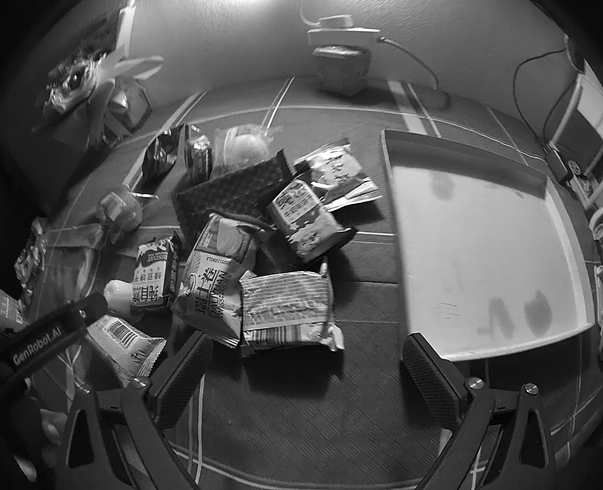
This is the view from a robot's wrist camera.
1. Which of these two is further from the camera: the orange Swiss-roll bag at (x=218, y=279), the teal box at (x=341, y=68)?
The teal box.
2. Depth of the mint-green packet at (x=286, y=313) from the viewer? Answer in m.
0.149 metres.
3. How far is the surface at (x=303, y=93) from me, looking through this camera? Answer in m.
0.316 metres.
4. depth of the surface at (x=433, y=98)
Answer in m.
0.303 metres.
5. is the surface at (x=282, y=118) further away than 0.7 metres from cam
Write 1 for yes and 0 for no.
0
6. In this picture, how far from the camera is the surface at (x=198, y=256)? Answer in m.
0.164 metres.
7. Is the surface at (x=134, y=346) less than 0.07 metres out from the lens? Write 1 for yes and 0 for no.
0
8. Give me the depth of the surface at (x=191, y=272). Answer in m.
0.158 metres.
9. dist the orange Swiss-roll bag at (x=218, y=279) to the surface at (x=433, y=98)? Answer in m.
0.466 metres.
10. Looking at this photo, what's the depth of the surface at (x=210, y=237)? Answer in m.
0.170 metres.
